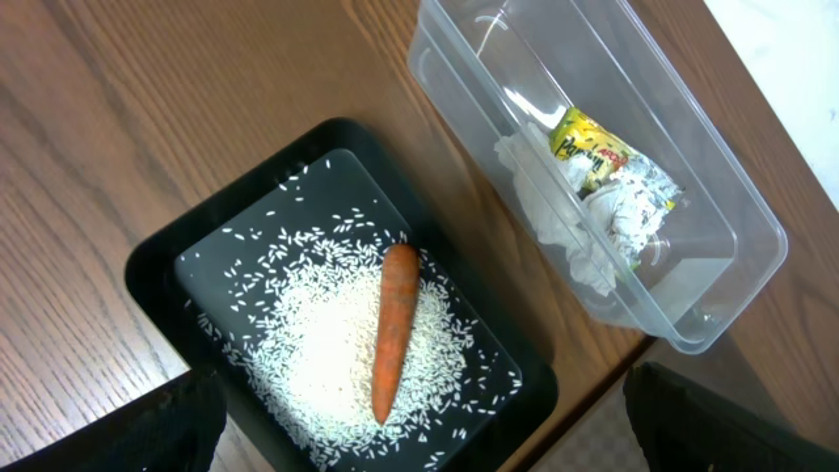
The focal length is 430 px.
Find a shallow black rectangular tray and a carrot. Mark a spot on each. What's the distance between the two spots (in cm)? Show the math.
Shallow black rectangular tray: pixel (159, 293), depth: about 28.9 cm
Carrot: pixel (400, 266), depth: about 31.1 cm
Gap across the image: about 16.5 cm
Depth gap = 31.1 - 28.9 = 2.2 cm
Distance = sqrt(gap across the image^2 + depth gap^2) = sqrt(16.5^2 + 2.2^2) = 16.6 cm
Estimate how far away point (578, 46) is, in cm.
34.8
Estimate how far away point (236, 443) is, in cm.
29.4
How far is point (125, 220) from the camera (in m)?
0.30
